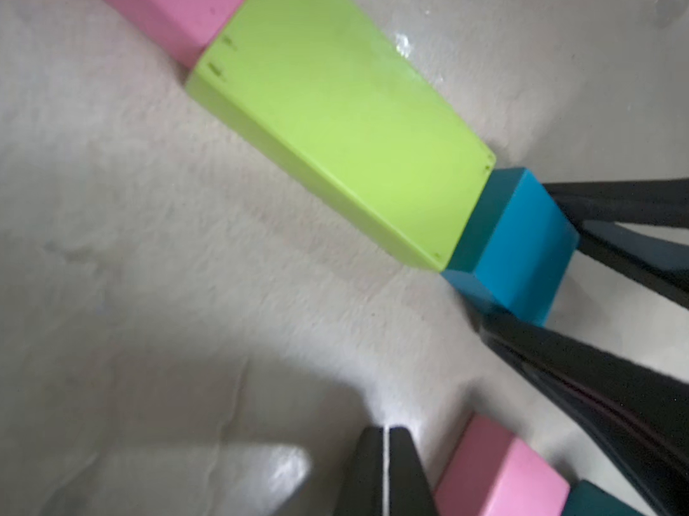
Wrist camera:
Taking depth into account, the spot at pixel (665, 125) and the spot at pixel (418, 222) are 0.132 meters apart.
Going straight from the spot at pixel (242, 181) to the spot at pixel (126, 398) covers 0.039 meters.
The spot at pixel (234, 140) appears at a camera distance of 0.081 meters.
